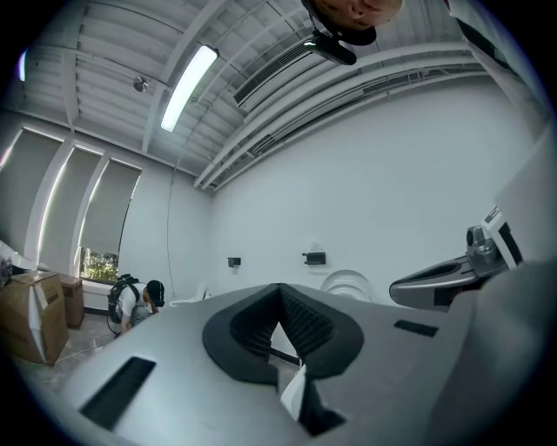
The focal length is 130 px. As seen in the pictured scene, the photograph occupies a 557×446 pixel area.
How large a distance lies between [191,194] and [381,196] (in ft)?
9.784

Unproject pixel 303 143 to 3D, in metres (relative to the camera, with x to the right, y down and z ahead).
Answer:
(0.305, -0.956, 1.463)

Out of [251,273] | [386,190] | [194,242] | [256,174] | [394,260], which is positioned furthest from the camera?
[194,242]

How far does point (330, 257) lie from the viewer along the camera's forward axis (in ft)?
3.249

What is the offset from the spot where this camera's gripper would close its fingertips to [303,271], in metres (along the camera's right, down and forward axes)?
(0.211, 0.393, 0.995)

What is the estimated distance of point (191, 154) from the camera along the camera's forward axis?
79.68 inches

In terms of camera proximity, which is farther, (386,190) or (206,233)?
(206,233)

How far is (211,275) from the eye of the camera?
211.5cm

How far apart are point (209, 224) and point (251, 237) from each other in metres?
1.442

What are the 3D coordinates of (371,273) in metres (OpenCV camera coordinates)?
(0.651, 0.374, 0.773)

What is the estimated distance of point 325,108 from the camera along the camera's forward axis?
3.919 feet

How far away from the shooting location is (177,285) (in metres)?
1.794

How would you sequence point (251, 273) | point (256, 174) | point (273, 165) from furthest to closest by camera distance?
point (256, 174) → point (273, 165) → point (251, 273)

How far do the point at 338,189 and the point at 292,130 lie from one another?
1055 mm

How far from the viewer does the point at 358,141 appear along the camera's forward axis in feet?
3.391

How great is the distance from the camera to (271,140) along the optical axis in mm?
1648

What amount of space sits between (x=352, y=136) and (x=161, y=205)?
2979mm

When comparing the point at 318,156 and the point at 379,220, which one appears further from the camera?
the point at 318,156

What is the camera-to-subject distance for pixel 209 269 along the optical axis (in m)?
2.193

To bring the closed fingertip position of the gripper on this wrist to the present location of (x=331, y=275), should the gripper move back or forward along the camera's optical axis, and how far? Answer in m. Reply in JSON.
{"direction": "forward", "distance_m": 0.666}

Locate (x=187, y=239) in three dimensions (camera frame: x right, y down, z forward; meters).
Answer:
(-1.682, 0.354, 2.133)

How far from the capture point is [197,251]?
7.360 ft

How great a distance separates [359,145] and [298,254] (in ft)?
3.855

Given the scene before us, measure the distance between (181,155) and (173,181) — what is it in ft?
1.728

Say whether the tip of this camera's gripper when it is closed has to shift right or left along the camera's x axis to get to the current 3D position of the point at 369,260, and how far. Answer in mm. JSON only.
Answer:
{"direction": "right", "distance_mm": 639}

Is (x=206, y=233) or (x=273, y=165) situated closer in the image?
(x=273, y=165)

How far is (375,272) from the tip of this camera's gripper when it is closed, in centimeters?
97.8
